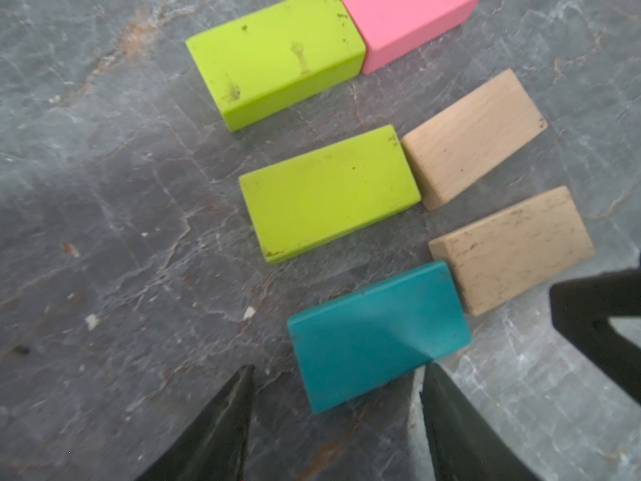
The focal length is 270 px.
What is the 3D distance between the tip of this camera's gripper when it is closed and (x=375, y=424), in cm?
2.4

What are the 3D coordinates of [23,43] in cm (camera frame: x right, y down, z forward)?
(-11.1, -6.9, 10.6)

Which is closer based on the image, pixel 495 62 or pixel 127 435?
pixel 127 435

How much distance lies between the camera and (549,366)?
110 millimetres

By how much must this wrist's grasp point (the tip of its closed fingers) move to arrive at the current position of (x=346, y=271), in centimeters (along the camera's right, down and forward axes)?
(0.5, -3.7, 1.1)

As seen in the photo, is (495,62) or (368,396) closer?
(368,396)

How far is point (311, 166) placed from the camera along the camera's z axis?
0.095m

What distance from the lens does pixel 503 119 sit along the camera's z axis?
0.344 ft

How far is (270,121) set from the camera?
11.1 cm

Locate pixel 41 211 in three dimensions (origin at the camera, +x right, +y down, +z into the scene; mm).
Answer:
(-98, -10, 100)

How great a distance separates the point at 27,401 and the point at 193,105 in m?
0.109

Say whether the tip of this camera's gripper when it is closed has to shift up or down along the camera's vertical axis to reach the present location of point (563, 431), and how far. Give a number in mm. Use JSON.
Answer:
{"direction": "down", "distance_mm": 26}

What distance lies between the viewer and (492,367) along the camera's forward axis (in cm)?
10.8

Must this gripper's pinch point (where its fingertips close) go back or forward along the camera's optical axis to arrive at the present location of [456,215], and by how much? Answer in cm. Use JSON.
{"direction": "forward", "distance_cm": 1.8}

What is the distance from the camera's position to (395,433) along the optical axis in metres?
0.102

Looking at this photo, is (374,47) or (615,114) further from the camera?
(615,114)

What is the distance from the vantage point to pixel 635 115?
0.128 m

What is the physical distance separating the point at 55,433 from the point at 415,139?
15.5 centimetres

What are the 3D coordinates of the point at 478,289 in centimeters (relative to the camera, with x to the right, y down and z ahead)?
(6.1, 1.7, 10.0)

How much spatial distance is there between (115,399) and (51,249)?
0.053 metres

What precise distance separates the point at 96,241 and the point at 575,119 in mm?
215

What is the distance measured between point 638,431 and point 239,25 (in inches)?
8.90

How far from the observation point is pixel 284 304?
10.4 centimetres

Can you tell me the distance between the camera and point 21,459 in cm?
9.2

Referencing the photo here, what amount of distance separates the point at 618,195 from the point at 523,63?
76 mm
